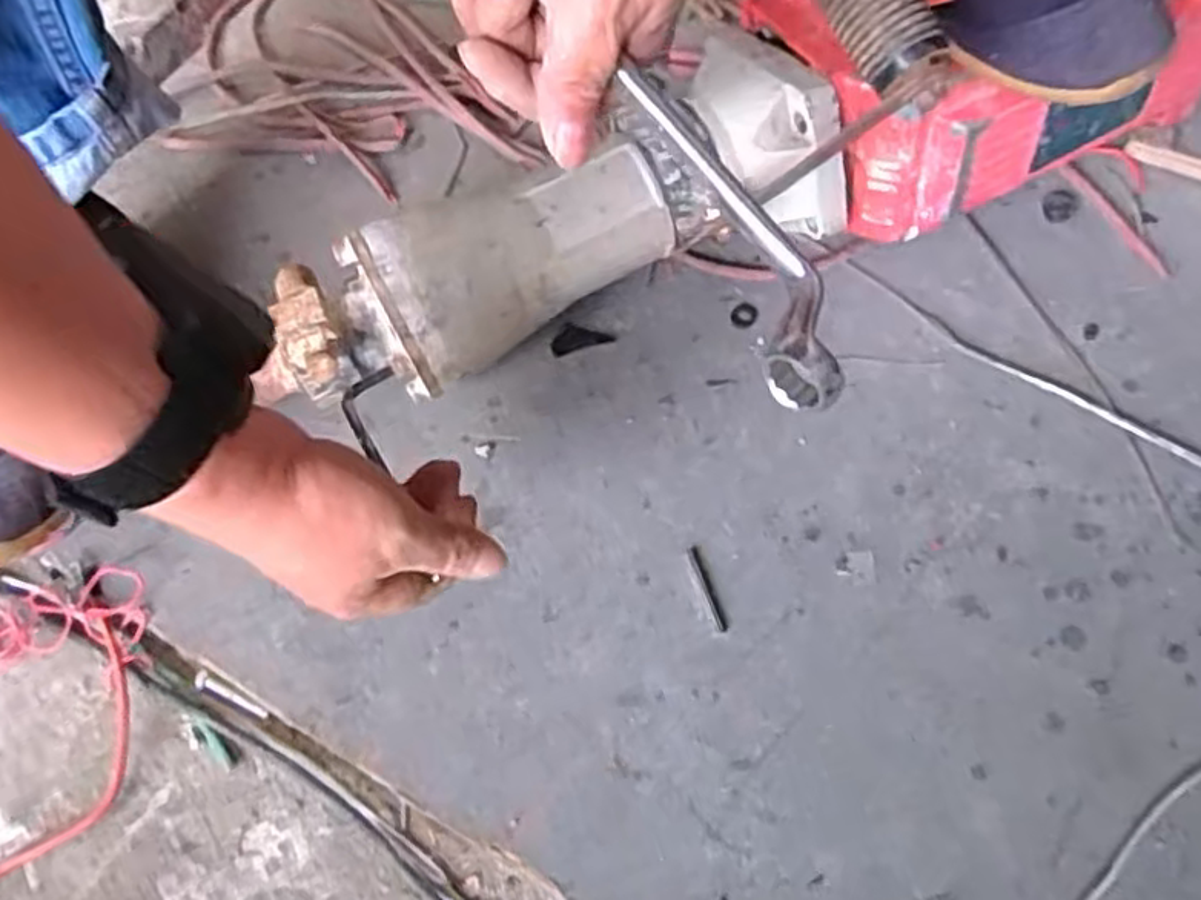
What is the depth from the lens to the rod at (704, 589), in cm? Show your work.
Opposite edges: (688, 547), (723, 634)
True span across the line of sight: about 4.7 cm
Apparent span = sqrt((723 - 688)^2 + (634 - 547)^2) = 94 px
Focal length: about 930 px
Depth = focal length * true span / apparent span = 930 * 4.7 / 94 = 46.5 cm
